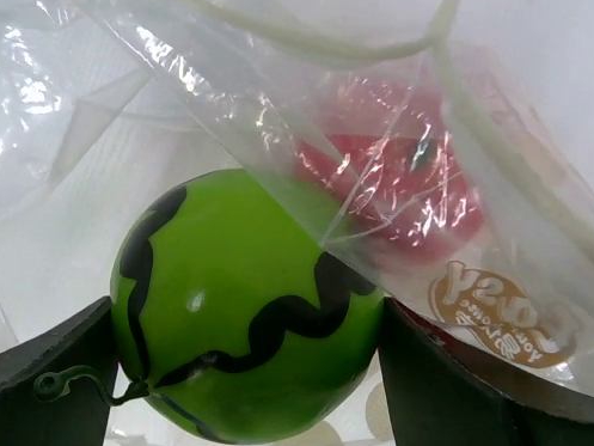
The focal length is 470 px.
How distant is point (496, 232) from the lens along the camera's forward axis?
219mm

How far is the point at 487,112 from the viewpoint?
0.713 ft

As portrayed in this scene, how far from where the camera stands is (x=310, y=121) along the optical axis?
0.22m

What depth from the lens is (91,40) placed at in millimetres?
227

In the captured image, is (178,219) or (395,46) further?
(395,46)

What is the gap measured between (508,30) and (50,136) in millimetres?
224

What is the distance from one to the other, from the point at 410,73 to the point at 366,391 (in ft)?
0.52

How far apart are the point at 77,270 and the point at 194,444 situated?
0.12 m

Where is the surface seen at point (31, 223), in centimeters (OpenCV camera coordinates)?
(-14.3, 0.0, 24.2)

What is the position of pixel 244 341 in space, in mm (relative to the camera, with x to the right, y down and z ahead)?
(-12, 28, 108)

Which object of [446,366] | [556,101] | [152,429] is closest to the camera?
[446,366]

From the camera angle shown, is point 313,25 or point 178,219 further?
point 313,25

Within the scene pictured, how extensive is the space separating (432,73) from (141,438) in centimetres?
24.3

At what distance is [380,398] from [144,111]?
18.9 centimetres

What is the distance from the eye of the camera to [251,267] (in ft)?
0.36

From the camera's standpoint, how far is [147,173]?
233mm

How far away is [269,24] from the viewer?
0.718 feet

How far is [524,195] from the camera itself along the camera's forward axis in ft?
0.72

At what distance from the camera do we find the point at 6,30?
0.23m

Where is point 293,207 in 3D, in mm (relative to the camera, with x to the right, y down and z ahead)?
(-1, -4, 123)

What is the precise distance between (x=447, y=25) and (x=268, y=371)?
179 mm

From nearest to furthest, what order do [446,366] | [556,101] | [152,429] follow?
[446,366] < [556,101] < [152,429]
